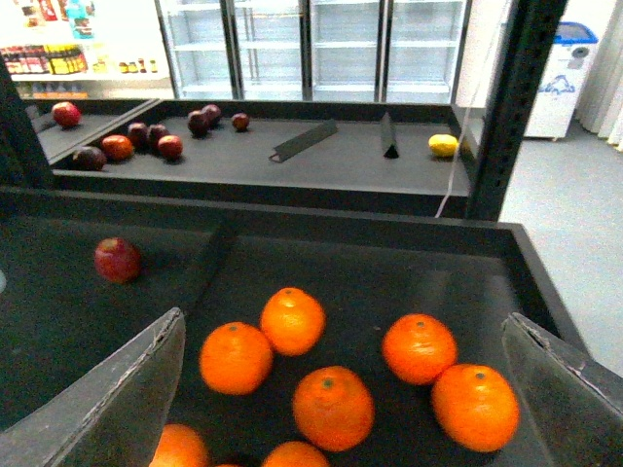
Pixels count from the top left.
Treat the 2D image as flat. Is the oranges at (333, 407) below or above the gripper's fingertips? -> Below.
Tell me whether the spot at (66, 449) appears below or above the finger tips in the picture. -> Below.
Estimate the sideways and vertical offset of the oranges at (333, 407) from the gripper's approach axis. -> Right by 15 millimeters / down by 298 millimeters.
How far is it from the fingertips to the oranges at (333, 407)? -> Approx. 356 millimeters.
